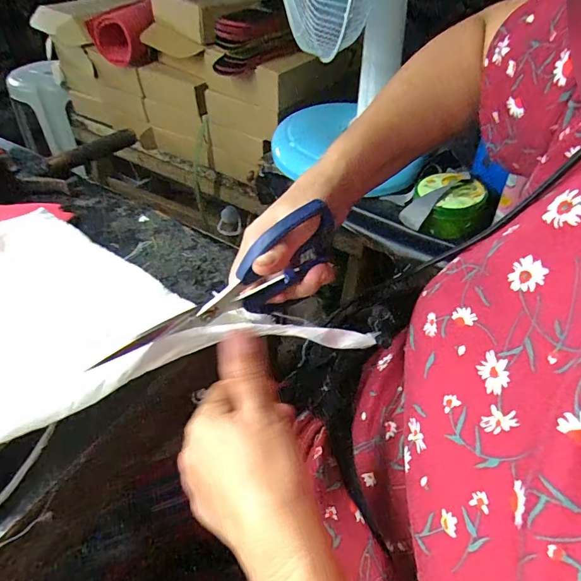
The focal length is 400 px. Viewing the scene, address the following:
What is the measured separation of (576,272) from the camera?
0.186 m

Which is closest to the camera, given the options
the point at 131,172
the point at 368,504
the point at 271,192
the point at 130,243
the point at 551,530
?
the point at 551,530

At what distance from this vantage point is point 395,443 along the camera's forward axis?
0.275 metres

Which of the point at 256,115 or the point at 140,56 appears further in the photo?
the point at 140,56

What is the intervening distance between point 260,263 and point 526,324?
0.492 feet

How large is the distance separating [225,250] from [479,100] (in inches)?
11.16

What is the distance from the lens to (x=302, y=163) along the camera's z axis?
74.4cm

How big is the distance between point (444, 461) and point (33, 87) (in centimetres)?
178.7

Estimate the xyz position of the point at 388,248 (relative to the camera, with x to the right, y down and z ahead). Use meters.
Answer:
(0.162, -0.070, 0.657)

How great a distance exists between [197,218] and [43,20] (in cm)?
74.6

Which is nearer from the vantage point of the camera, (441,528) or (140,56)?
(441,528)

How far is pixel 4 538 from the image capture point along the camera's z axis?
0.864ft

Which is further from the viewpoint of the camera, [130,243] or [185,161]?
[185,161]

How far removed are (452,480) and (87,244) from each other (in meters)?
0.383

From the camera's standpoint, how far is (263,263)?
24.6cm

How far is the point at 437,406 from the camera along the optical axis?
0.779 feet

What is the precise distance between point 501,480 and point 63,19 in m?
1.559

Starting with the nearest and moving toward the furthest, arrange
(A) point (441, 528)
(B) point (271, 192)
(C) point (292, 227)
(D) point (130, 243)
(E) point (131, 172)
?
(A) point (441, 528)
(C) point (292, 227)
(D) point (130, 243)
(B) point (271, 192)
(E) point (131, 172)

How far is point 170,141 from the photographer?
1.159 meters

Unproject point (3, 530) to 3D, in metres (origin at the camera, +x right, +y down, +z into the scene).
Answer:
(-0.191, 0.160, 0.264)

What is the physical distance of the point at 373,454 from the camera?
0.290m

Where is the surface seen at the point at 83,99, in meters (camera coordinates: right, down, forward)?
(-0.682, -0.628, 1.304)

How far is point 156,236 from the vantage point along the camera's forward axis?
1.547ft
